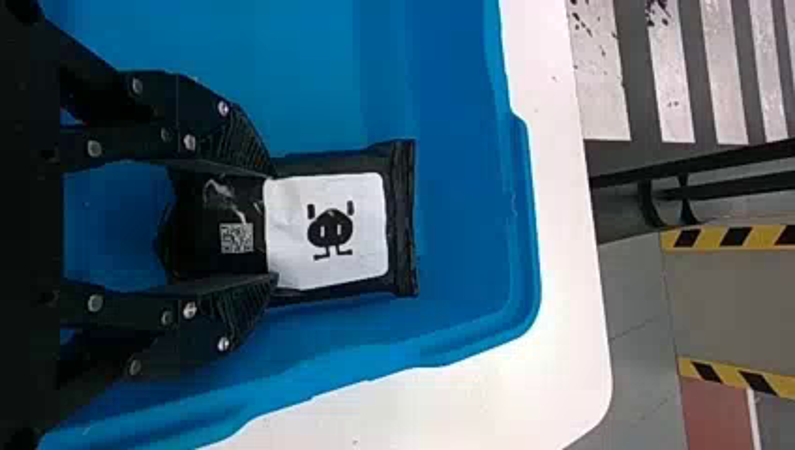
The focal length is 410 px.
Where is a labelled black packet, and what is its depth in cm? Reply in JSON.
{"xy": [315, 227], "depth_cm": 20.0}
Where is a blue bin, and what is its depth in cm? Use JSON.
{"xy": [349, 74], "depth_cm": 25.6}
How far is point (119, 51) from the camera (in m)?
0.188
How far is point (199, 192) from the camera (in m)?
0.173
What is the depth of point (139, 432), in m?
0.118
